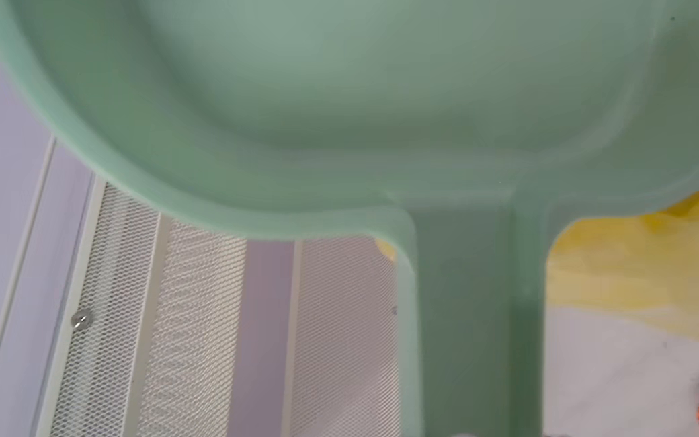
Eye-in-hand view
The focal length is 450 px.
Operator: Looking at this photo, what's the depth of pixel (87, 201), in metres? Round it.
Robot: 0.43 metres
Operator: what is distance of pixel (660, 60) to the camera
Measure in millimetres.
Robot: 109 millimetres
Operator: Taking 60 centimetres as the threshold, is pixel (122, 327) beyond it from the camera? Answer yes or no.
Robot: no
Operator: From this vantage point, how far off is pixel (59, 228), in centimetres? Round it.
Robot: 42 centimetres
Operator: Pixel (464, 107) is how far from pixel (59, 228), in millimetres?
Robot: 408 millimetres
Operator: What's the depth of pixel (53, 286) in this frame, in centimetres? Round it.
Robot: 40 centimetres
